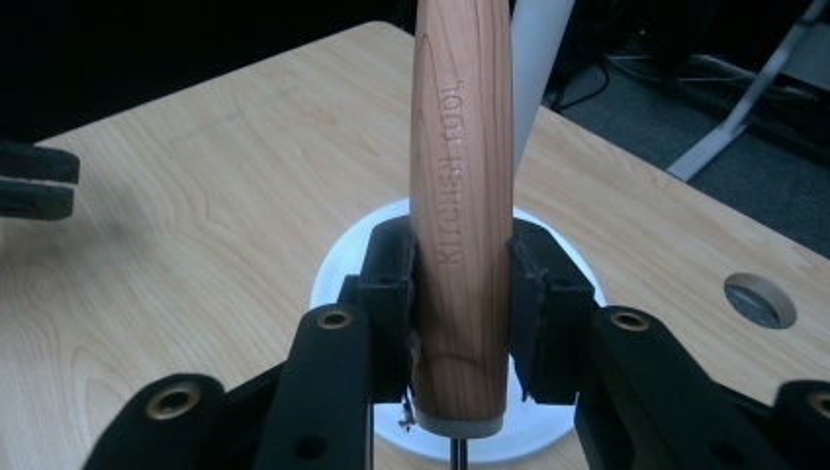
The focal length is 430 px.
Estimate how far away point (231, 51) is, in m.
1.20
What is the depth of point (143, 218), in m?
0.35
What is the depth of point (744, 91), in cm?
161.6
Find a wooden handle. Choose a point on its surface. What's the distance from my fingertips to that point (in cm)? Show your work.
Where the fingertips would meet: pixel (447, 259), depth: about 11.2 cm
Wooden handle: pixel (462, 93), depth: about 8.7 cm
Forward = object depth - fingertip depth = 8.7 - 11.2 = -2.5 cm
Right of the fingertips: about 0.1 cm
Down from the fingertips: about -3.6 cm
Total distance = sqrt(forward^2 + right^2 + down^2) = sqrt((-2.5)^2 + 0.1^2 + (-3.6)^2) = 4.4 cm
